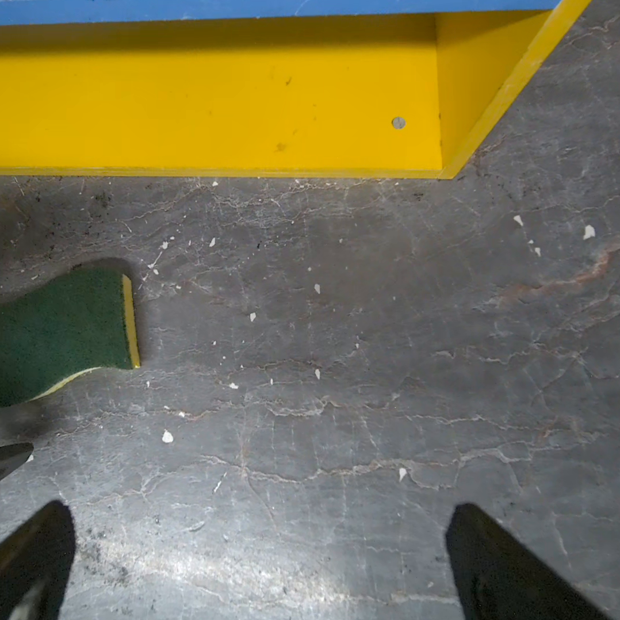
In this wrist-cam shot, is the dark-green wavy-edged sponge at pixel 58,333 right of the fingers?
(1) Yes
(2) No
(2)
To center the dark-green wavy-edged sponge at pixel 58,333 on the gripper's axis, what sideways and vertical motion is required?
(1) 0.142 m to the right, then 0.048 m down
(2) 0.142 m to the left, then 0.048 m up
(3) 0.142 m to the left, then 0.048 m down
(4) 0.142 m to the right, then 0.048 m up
(3)
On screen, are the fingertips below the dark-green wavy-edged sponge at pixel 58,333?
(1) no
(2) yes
(2)
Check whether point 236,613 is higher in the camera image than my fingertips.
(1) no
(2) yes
(1)
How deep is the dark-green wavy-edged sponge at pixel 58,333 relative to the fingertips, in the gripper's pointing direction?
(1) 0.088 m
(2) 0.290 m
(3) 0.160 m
(3)
